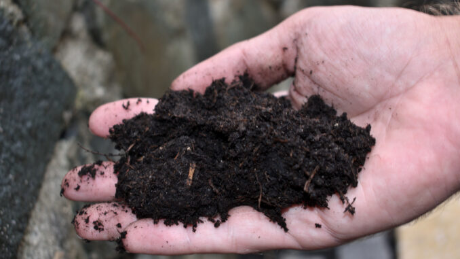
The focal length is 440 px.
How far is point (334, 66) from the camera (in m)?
0.208
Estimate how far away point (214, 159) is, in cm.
19.7
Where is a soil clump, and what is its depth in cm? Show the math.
Position in the image: (235, 155)
Edges: (85, 169), (374, 143)
Span in pixels = √((374 - 85)² + (169 - 143)²) = 290 px
True span ≈ 12.5 cm
Distance from the camera = focal length · true span / span in pixels = 440 · 12.5 / 290 = 19.0 cm
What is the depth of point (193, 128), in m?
0.201
